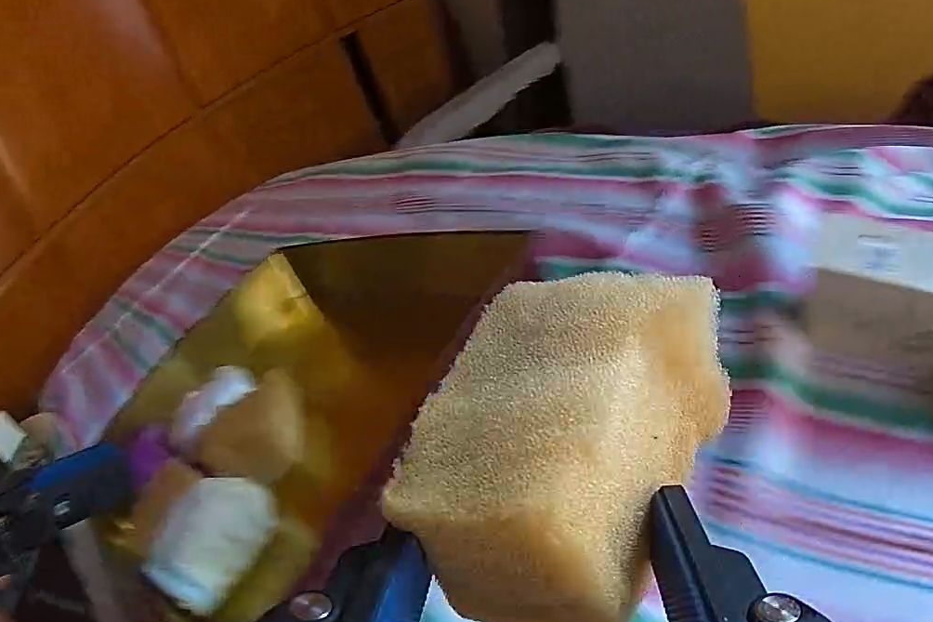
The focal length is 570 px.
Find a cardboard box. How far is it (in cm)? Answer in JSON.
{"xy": [899, 295], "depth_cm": 22.2}
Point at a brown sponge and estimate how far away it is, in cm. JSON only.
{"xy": [584, 391], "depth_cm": 10.3}
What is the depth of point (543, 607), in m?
0.098
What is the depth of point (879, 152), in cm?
36.4
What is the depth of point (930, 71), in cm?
63.6
